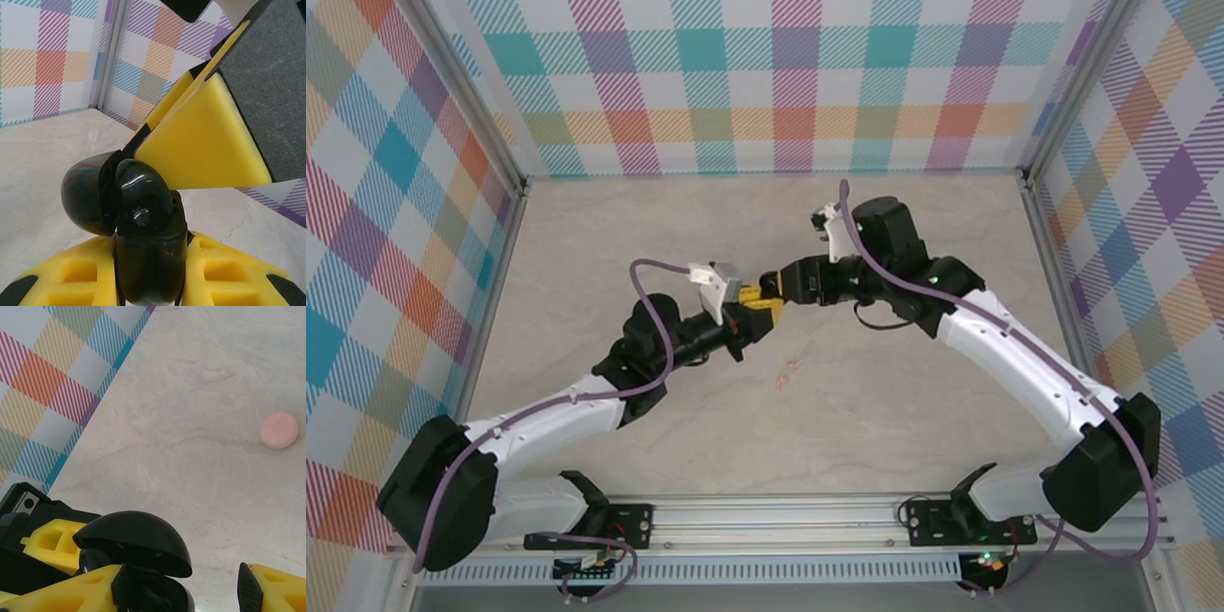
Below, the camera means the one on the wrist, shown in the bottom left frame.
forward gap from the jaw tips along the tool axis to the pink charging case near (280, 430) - 276 millimeters
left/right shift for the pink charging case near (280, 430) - Right: 129 millimeters
